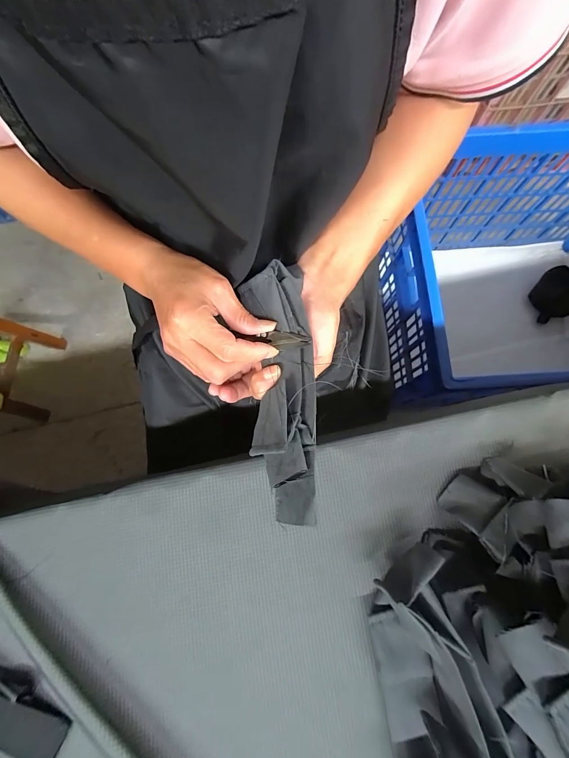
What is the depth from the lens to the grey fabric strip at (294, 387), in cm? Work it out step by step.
Edges: (274, 259), (294, 525)
Physical span across the line of sight ≈ 20.4 cm
Span in pixels = √((294 − 274)² + (525 − 259)²) = 267 px
Focal length ≈ 320 px
Distance = focal length × physical span ÷ span in pixels = 320 × 20.4 ÷ 267 = 24.4 cm
